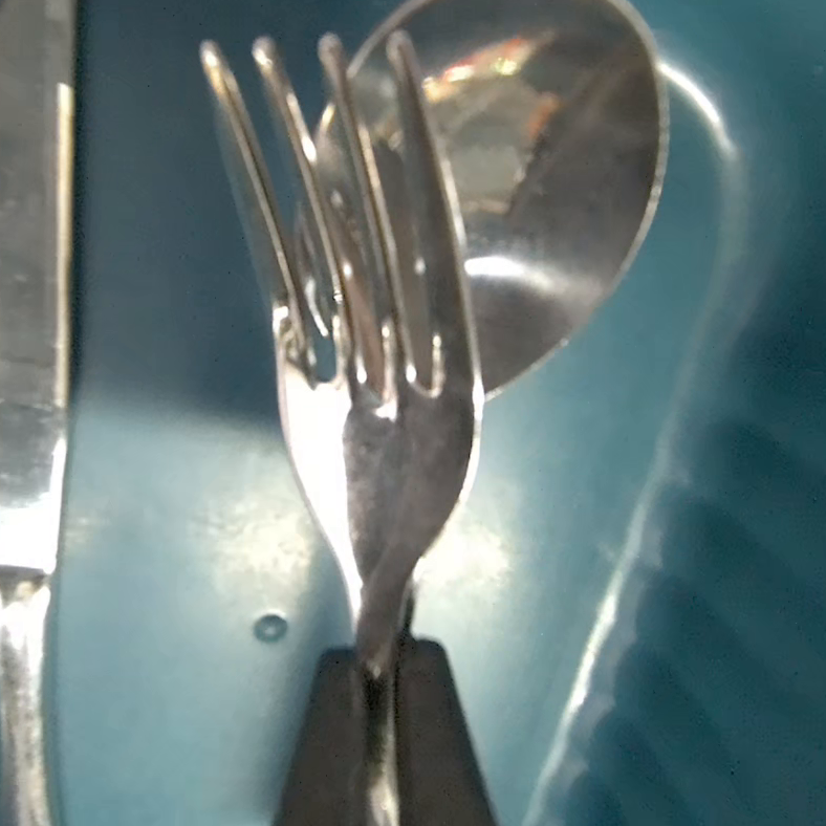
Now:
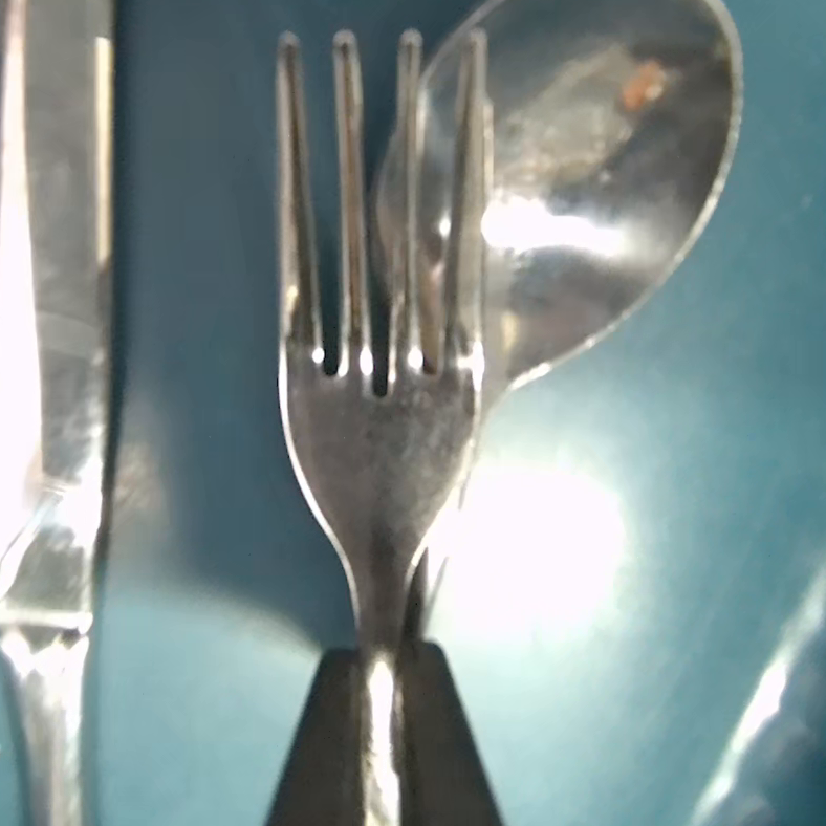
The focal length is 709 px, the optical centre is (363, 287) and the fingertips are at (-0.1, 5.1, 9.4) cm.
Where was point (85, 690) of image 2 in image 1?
[46, 638]
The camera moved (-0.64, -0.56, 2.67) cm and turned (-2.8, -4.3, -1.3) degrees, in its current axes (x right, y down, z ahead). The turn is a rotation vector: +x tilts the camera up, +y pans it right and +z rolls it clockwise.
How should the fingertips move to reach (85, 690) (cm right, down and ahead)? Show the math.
Same point in image 1: (46, 638)
Lens distortion: small
Corrected for the turn = (46, 638) rotated by (2.8, 4.3, 1.3) degrees = (107, 580)
Parallax in y = 580 - 690 = -110 px
Pixels from centre = 580 - 287 = 293 px
Depth = (focal length × move down - pixels from centre × move ahead) / parallax = (709 × (-0.56) - 293 × 2.67) / (-110) = (-397.04 - 782.31) / (-110) = -1179.35 / (-110) = 10.7 cm
Right of the camera ≈ -4.2 cm
Down from the camera ≈ 5.7 cm
Offset = (right, down, depth) - fingertips = (-4.2, 5.7, 10.7) - (-0.1, 5.1, 9.4) = (-4.1, 0.6, 1.3) cm
Between the fingers? maybe
